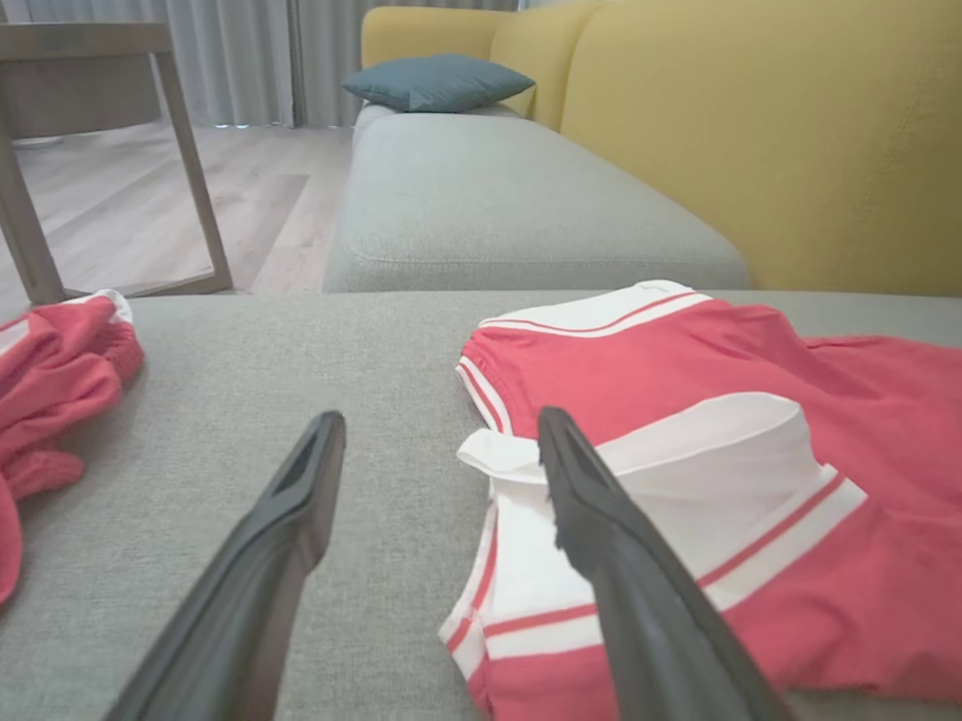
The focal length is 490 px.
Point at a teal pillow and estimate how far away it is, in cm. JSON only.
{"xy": [441, 83], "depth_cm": 148.3}
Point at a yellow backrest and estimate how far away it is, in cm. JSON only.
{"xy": [855, 126], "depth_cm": 53.0}
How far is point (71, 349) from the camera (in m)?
0.235
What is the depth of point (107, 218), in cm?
165.8
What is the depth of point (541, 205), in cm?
67.1
